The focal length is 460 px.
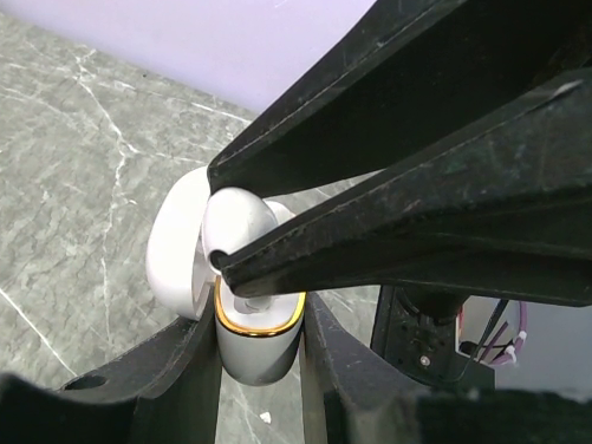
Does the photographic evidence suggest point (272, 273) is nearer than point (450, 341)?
Yes

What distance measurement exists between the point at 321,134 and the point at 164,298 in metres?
0.052

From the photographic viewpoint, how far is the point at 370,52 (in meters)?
0.072

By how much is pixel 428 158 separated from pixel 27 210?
468mm

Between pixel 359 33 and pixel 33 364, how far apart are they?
36.4 cm

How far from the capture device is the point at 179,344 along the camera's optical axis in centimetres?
9.5

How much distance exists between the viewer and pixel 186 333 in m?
0.101

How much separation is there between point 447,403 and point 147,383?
0.180ft

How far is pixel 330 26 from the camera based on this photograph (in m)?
0.631

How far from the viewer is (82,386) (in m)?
0.069

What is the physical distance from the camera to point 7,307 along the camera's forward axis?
364 mm

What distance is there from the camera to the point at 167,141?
0.576 meters

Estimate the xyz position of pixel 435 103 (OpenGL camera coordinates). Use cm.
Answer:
(2.3, 2.0, -7.9)

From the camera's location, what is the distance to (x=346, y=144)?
8.5 centimetres

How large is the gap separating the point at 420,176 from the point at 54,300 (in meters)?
0.392

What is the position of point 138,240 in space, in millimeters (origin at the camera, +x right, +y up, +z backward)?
(-155, -18, -452)

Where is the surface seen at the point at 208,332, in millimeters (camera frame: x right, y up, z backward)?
(-21, -26, -107)

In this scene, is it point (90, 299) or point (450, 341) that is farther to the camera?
point (450, 341)

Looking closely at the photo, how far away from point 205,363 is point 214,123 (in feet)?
1.848

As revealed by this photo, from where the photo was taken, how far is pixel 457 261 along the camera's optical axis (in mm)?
88

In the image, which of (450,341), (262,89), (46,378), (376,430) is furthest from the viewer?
(262,89)

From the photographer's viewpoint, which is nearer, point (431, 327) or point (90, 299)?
point (90, 299)

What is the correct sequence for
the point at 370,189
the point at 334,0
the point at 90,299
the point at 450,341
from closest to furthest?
the point at 370,189 < the point at 90,299 < the point at 450,341 < the point at 334,0
